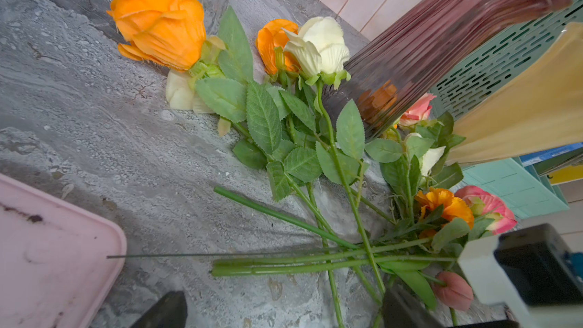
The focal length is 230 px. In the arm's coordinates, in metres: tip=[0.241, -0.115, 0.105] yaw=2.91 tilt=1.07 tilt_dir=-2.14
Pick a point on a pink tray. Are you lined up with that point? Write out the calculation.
Pink tray: pixel (39, 275)
Going straight down, the gripper lands at: (216, 300)
Error right in the image ~ -0.094 m
Error up in the image ~ 0.009 m
Image right, in the arm's axes = (cos(yaw), sin(yaw)) = (cos(2.91), sin(2.91)) = (-0.973, 0.230)
Image up, in the arm's axes = (-sin(yaw), cos(yaw)) = (-0.230, -0.973)
Move = error right * image right + error up * image up = -0.094 * (-0.973, 0.230) + 0.009 * (-0.230, -0.973) = (0.089, -0.030) m
Goal = tip + move = (0.241, -0.115) + (0.089, -0.030) = (0.330, -0.145) m
Length of the move = sqrt(0.089**2 + (-0.030)**2) = 0.094 m
Lined up (within 0.02 m)? 0.094 >= 0.02, so no
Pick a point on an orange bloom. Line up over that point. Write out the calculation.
Orange bloom: pixel (156, 11)
Going straight down, the gripper lands at: (216, 300)
Error right in the image ~ -0.080 m
Error up in the image ~ 0.143 m
Image right, in the arm's axes = (cos(yaw), sin(yaw)) = (cos(2.91), sin(2.91)) = (-0.973, 0.230)
Image up, in the arm's axes = (-sin(yaw), cos(yaw)) = (-0.230, -0.973)
Move = error right * image right + error up * image up = -0.080 * (-0.973, 0.230) + 0.143 * (-0.230, -0.973) = (0.045, -0.158) m
Goal = tip + move = (0.241, -0.115) + (0.045, -0.158) = (0.286, -0.273) m
Length of the move = sqrt(0.045**2 + (-0.158)**2) = 0.164 m
Lined up before the move (within 0.02 m)? 0.164 >= 0.02, so no
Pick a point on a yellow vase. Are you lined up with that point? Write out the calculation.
Yellow vase: pixel (557, 106)
Going straight down, the gripper lands at: (216, 300)
Error right in the image ~ 0.309 m
Error up in the image ~ 0.177 m
Image right, in the arm's axes = (cos(yaw), sin(yaw)) = (cos(2.91), sin(2.91)) = (-0.973, 0.230)
Image up, in the arm's axes = (-sin(yaw), cos(yaw)) = (-0.230, -0.973)
Move = error right * image right + error up * image up = 0.309 * (-0.973, 0.230) + 0.177 * (-0.230, -0.973) = (-0.341, -0.101) m
Goal = tip + move = (0.241, -0.115) + (-0.341, -0.101) = (-0.100, -0.216) m
Length of the move = sqrt((-0.341)**2 + (-0.101)**2) = 0.356 m
Lined up (within 0.02 m)? 0.356 >= 0.02, so no
